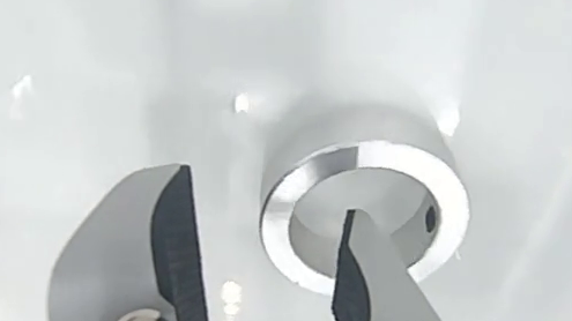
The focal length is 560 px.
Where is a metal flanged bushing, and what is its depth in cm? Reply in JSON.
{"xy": [384, 163], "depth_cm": 12.3}
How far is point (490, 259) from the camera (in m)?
0.152
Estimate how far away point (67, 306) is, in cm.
9.1
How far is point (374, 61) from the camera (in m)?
0.117
